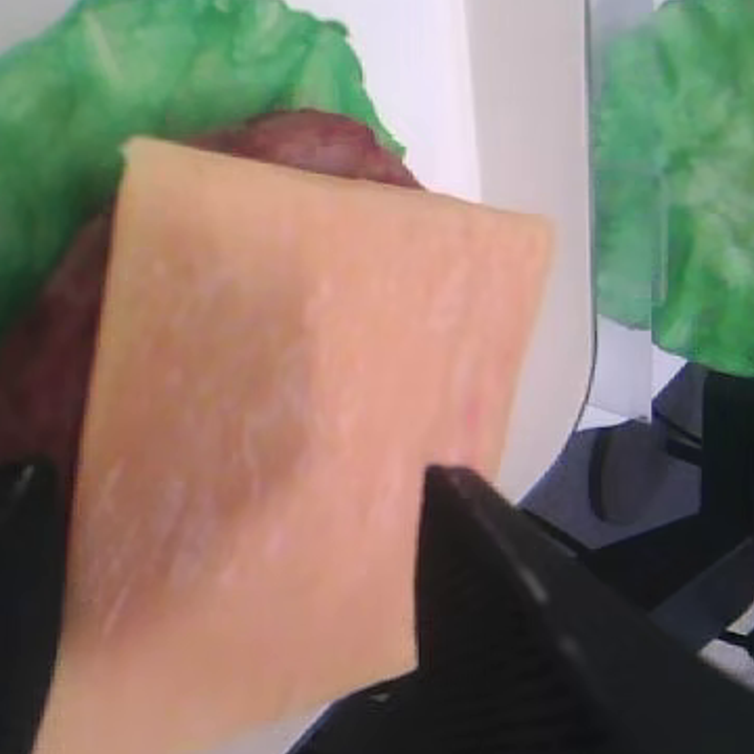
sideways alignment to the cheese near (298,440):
8 mm right.
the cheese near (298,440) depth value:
138 mm.
